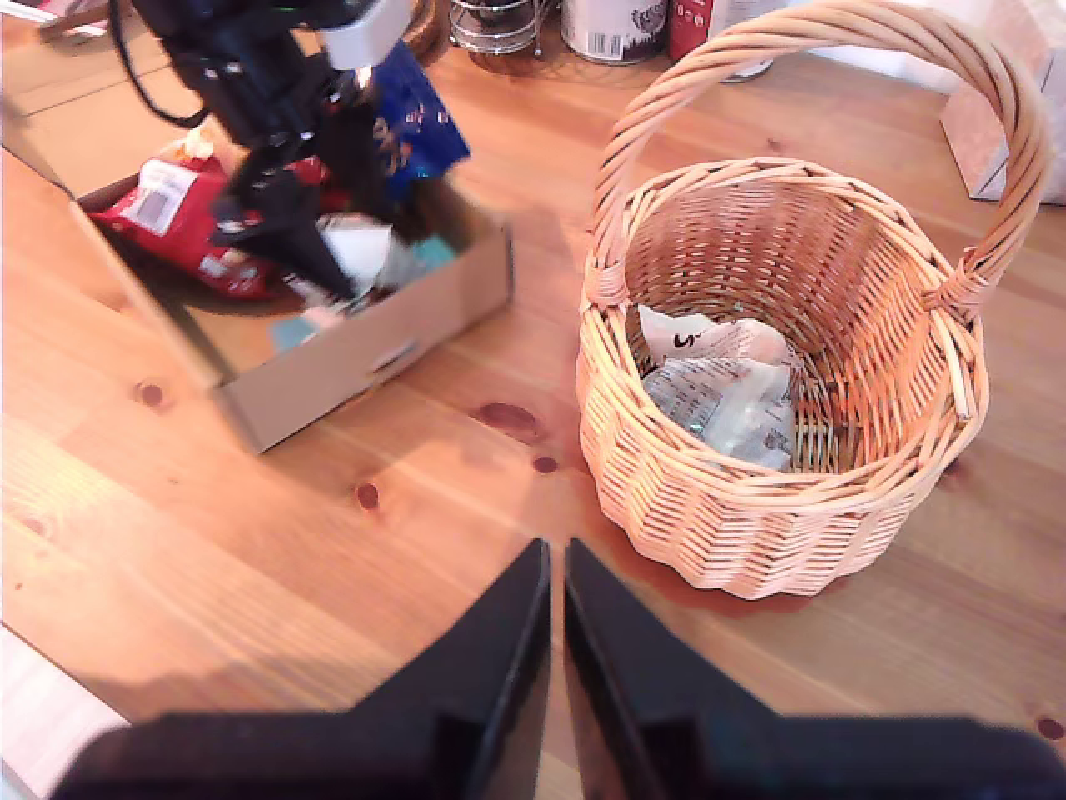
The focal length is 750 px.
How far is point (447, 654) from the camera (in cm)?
9.0
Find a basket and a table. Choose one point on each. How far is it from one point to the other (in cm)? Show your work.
Basket: at (783, 500), depth ≈ 29.5 cm
Table: at (252, 550), depth ≈ 40.7 cm
Offset in the image plane ≈ 25.4 cm
Depth offset = 40.7 - 29.5 = 11.2 cm
Distance = √(offset in the image plane² + depth offset²) = √(25.4² + 11.2²) = 27.8 cm
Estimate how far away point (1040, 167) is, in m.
0.254
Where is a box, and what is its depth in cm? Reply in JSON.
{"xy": [358, 342], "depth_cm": 42.5}
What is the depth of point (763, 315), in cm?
48.0
